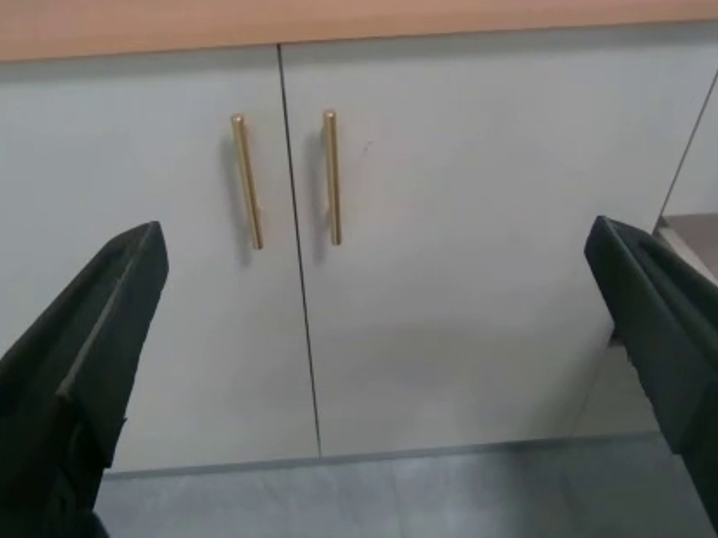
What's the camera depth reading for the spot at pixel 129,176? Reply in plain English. I'd say 53.6 cm.
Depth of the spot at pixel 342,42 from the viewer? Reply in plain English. Approximately 47.6 cm.
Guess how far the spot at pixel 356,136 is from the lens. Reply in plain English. The depth is 53.8 cm.
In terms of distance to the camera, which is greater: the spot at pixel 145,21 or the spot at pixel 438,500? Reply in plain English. The spot at pixel 438,500 is deeper.
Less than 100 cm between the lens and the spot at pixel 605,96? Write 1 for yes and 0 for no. 1
